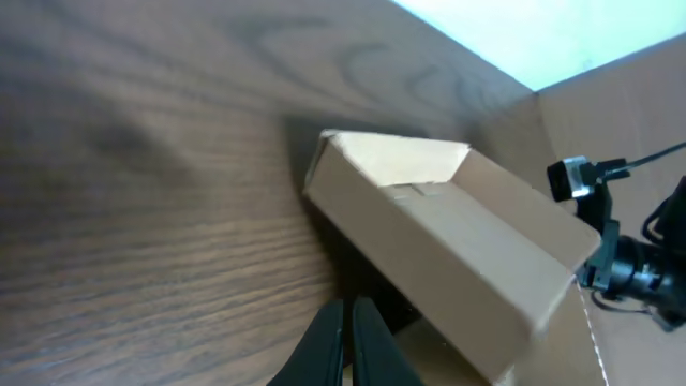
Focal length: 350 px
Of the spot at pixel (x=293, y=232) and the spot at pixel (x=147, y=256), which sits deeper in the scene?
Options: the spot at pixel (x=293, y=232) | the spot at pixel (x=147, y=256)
the spot at pixel (x=293, y=232)
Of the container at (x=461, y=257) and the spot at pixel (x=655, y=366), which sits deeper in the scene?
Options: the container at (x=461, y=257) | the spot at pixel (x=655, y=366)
the spot at pixel (x=655, y=366)
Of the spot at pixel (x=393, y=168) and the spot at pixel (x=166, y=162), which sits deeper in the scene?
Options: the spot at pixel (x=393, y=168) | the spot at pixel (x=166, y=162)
the spot at pixel (x=393, y=168)
